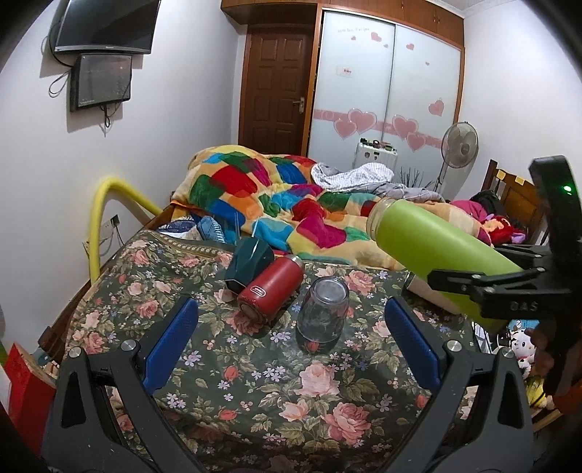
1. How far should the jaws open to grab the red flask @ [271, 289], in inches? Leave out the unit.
2.5
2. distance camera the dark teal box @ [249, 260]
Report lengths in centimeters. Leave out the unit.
36.5
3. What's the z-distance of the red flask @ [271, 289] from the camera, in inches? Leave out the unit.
12.8
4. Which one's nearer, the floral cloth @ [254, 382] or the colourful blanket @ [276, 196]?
floral cloth
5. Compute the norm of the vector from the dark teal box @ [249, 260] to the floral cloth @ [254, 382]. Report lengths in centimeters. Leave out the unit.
19.4
